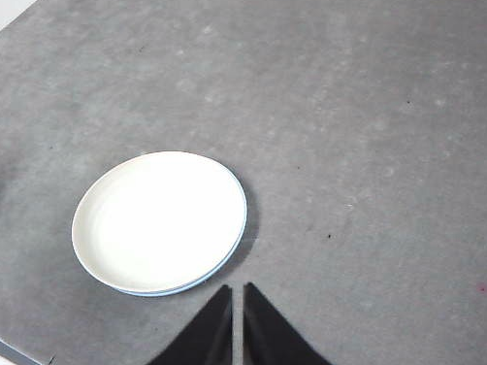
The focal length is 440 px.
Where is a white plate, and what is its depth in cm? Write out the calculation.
Position in the image: (158, 219)
Edges: (72, 224), (245, 224)
Size in the image = 245 - 72 = 173 px
True size ≈ 21.6 cm
Distance from the camera = focal length * true size / size in the image = 440 * 21.6 / 173 = 54.9 cm
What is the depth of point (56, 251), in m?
0.55
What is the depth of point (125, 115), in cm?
67.7
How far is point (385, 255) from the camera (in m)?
0.47
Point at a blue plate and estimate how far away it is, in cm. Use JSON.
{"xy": [228, 251], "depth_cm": 48.7}
